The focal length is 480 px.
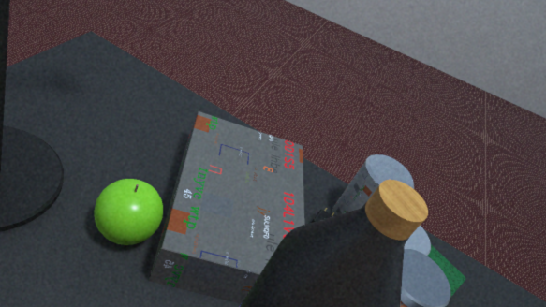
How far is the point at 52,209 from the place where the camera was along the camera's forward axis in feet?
1.76

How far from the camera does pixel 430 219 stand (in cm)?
221.0

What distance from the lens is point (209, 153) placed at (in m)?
0.61

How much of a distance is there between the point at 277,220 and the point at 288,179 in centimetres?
7.8

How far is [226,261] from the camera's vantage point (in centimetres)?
49.8

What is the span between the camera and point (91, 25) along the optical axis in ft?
7.54

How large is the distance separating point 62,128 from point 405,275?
0.46m

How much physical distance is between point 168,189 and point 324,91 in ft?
7.12

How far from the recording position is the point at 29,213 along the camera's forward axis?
505 millimetres

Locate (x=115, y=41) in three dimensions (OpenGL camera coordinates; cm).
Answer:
(-76.1, 54.1, -228.1)

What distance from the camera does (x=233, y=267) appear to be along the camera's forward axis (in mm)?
497

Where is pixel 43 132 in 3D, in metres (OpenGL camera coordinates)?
(-0.294, 0.027, -0.609)

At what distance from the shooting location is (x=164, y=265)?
1.634 ft

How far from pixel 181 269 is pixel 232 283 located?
5.7 cm

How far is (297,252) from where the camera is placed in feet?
0.95

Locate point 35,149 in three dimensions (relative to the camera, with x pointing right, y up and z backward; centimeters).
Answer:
(-28.3, 0.5, -56.8)
